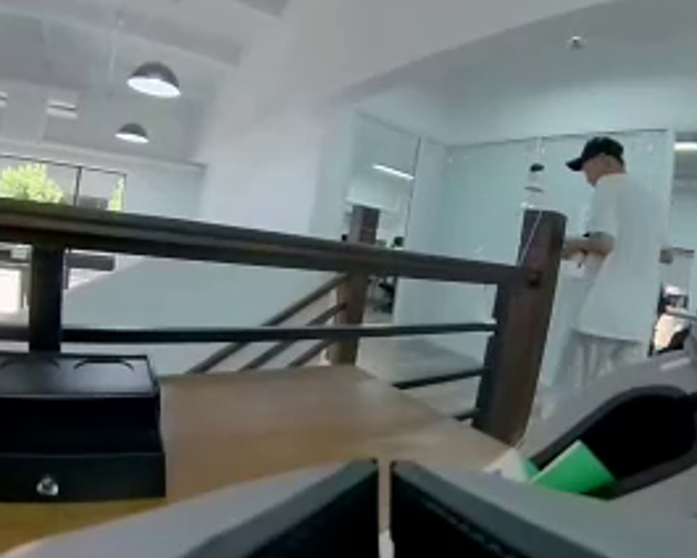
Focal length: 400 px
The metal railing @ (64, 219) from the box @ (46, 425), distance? 0.38 m
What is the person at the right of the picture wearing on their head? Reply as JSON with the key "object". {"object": "cap"}
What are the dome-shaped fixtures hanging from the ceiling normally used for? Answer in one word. Lighting
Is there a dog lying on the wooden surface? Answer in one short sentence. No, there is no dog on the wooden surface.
